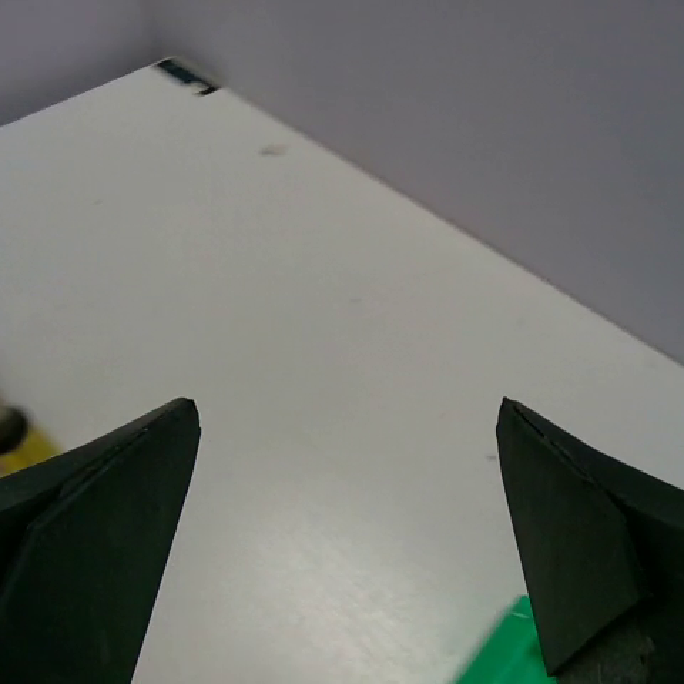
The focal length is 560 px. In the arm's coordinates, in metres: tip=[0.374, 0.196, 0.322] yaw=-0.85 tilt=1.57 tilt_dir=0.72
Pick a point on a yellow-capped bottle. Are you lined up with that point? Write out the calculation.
Yellow-capped bottle: at (4, 438)
Spot straight below the gripper: (319, 649)
Offset right in the image ≈ -0.209 m
Offset up in the image ≈ 0.096 m
Image right, in the arm's axes = (cos(yaw), sin(yaw)) = (cos(-0.85), sin(-0.85)) = (0.660, -0.751)
Image up, in the arm's axes = (-sin(yaw), cos(yaw)) = (0.751, 0.660)
Move = offset right · image right + offset up · image up = -0.209 · (0.660, -0.751) + 0.096 · (0.751, 0.660) = (-0.066, 0.220) m
New position = tip + move = (0.374, 0.196) + (-0.066, 0.220) = (0.308, 0.416) m
Length of the move = √((-0.066)² + 0.220²) = 0.230 m
Lined up (within 0.02 m)? 0.230 ≥ 0.02, so no
